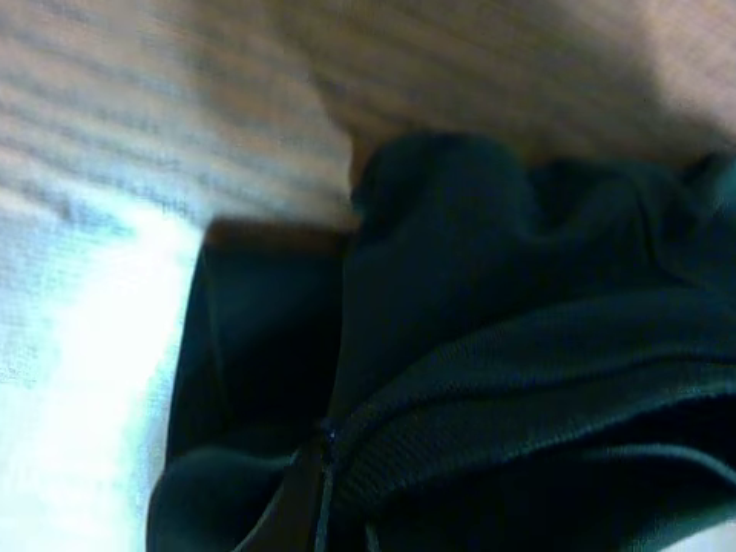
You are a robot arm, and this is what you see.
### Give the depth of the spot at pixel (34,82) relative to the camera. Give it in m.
0.138 metres.

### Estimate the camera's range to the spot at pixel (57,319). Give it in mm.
166 millimetres.

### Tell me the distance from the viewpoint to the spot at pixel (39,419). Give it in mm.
179 millimetres.

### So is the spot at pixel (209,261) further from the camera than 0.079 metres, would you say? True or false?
True.

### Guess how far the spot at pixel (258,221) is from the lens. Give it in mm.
172 millimetres.

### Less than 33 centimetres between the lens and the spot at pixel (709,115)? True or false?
True.

